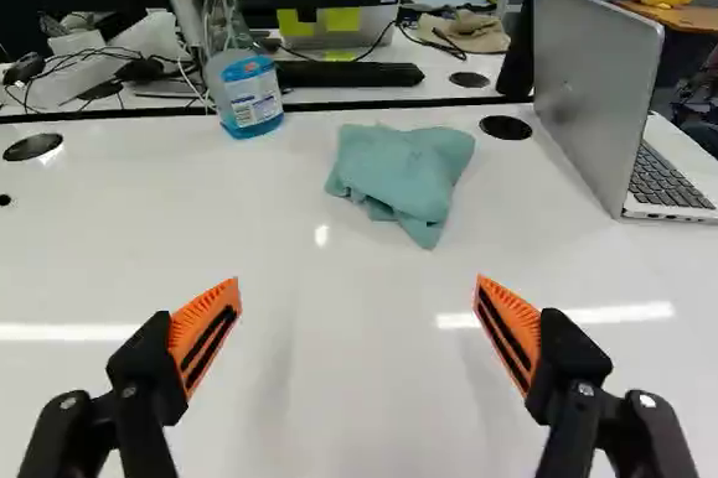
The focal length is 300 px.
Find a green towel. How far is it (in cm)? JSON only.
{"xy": [407, 175], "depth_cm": 35.6}
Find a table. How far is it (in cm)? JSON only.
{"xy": [342, 359], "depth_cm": 24.9}
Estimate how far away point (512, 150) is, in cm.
48.1
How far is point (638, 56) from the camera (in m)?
0.266
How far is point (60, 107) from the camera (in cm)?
59.6
